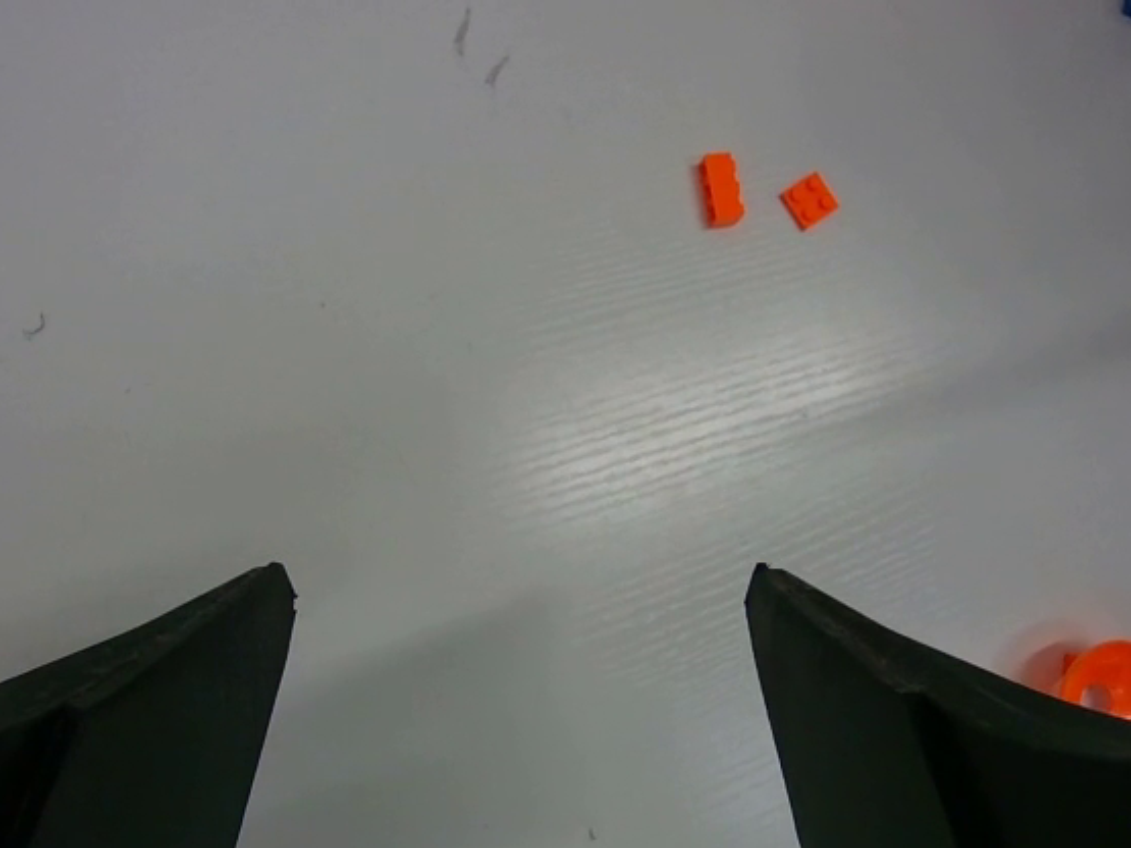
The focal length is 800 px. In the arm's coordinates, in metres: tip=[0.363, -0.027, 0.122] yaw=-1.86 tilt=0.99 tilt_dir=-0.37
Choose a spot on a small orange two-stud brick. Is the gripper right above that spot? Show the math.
Small orange two-stud brick: at (810, 198)
Where the gripper would land: (485, 587)
Gap right in the image ≈ 0.116 m
Gap up in the image ≈ 0.138 m
Image right, in the arm's axes = (cos(yaw), sin(yaw)) = (cos(-1.86), sin(-1.86)) = (-0.285, -0.958)
Image up, in the arm's axes = (-sin(yaw), cos(yaw)) = (0.958, -0.285)
Move = gap right * image right + gap up * image up = 0.116 * (-0.285, -0.958) + 0.138 * (0.958, -0.285) = (0.099, -0.150) m
Target = tip + move = (0.363, -0.027) + (0.099, -0.150) = (0.462, -0.177) m
Distance to move = sqrt(0.099^2 + (-0.150)^2) = 0.180 m
Lined up (within 0.02 m)? 0.180 >= 0.02, so no
